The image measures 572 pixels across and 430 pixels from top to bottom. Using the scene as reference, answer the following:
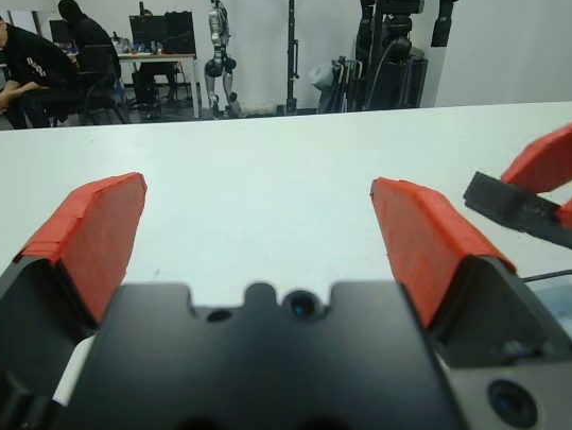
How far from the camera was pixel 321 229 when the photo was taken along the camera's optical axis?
0.29m

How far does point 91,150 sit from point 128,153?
0.217 feet

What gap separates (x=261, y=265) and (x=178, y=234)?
0.09 metres

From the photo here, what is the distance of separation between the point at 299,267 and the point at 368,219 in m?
0.11

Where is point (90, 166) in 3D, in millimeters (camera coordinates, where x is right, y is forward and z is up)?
(-271, 423, 68)

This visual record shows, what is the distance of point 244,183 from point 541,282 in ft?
0.93

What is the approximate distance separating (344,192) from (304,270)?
154 millimetres

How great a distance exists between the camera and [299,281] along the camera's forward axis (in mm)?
227

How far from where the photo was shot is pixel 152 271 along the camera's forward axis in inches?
9.00

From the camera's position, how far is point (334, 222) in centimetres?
30.4

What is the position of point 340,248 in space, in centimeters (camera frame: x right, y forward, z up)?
(4.4, 26.7, -2.8)

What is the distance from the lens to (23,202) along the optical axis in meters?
0.32

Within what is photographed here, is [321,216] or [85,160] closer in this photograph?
[321,216]

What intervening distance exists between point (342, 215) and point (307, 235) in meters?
0.05

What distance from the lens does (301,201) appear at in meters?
0.34

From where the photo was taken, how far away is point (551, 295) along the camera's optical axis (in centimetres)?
19.7

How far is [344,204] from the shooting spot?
0.34 m

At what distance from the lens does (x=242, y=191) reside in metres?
0.36

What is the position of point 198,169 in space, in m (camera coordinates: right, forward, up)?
(-0.117, 0.420, 0.061)
